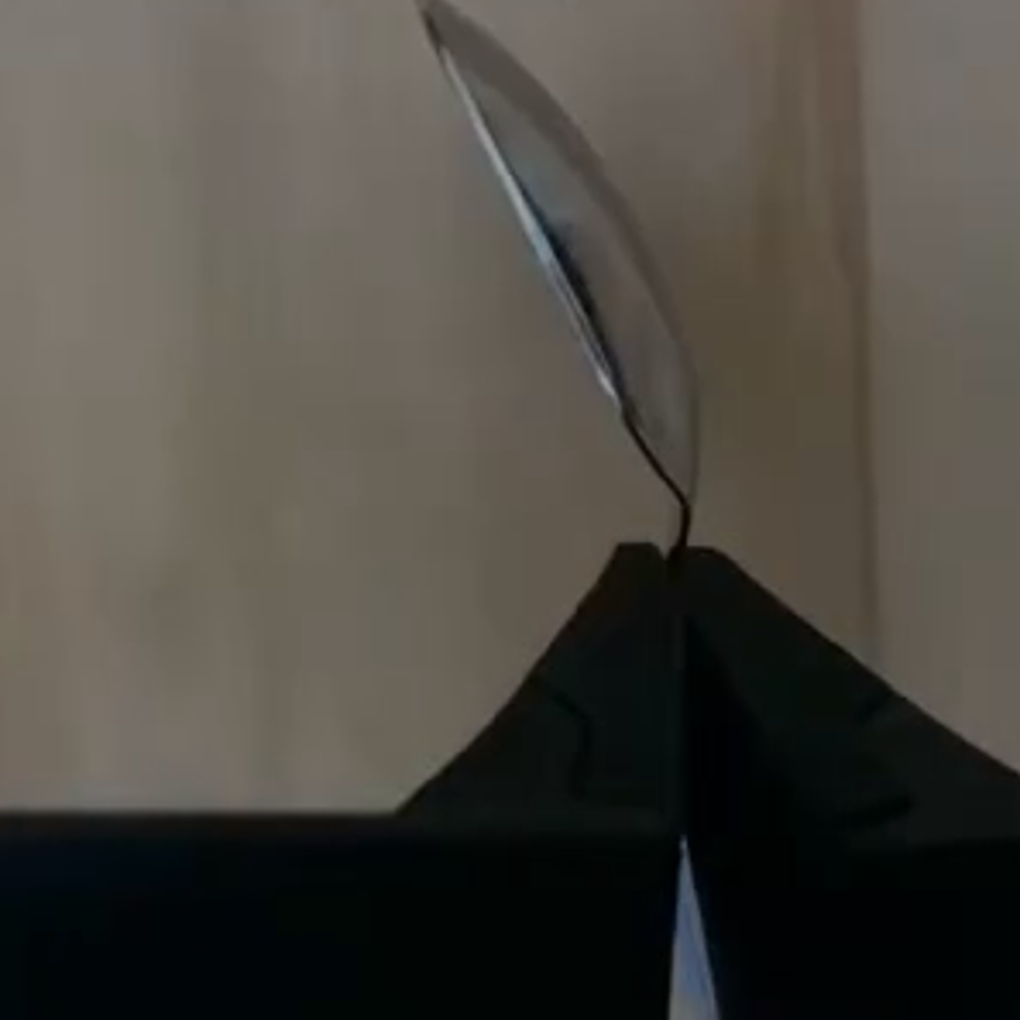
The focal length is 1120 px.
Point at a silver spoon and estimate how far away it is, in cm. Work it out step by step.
Position in the image: (575, 238)
Opposite edges: (477, 24), (700, 469)
Span in pixels = √((700 - 477)² + (469 - 24)²) = 498 px
True span ≈ 5.1 cm
Distance = focal length × true span / span in pixels = 1120 × 5.1 / 498 = 11.5 cm
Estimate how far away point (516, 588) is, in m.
0.121
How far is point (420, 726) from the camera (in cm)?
12.2
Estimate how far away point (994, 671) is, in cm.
11.9
